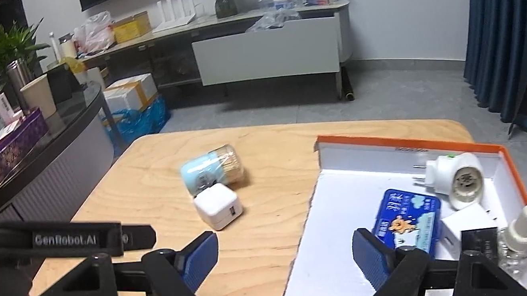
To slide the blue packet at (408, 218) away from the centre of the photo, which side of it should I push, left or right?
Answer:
Left.
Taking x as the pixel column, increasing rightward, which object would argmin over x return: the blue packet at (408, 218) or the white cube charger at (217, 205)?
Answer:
The white cube charger.
